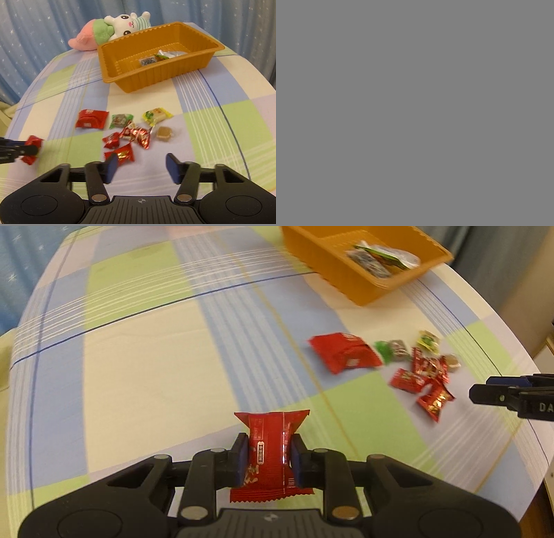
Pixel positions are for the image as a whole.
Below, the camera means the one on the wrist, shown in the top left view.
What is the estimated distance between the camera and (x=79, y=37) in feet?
1.51

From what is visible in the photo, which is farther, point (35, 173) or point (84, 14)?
point (84, 14)

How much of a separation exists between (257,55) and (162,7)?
858 mm

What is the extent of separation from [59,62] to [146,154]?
2.092 feet

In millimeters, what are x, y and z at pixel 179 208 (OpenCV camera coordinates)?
(16, 38, 47)

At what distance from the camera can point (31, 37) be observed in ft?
2.13

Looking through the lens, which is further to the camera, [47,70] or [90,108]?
[47,70]

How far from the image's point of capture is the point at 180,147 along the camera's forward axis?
20.7 centimetres

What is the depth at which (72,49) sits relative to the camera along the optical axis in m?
0.70

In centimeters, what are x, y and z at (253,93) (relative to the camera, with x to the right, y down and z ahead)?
(24.2, -4.5, 23.7)

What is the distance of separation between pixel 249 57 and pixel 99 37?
112.8 centimetres

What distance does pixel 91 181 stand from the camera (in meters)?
0.07

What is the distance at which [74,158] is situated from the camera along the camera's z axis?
0.24 metres

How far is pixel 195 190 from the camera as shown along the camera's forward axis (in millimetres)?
59

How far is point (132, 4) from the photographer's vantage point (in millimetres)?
600

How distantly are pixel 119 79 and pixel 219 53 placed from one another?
314 millimetres

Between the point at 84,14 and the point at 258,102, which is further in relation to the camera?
the point at 84,14
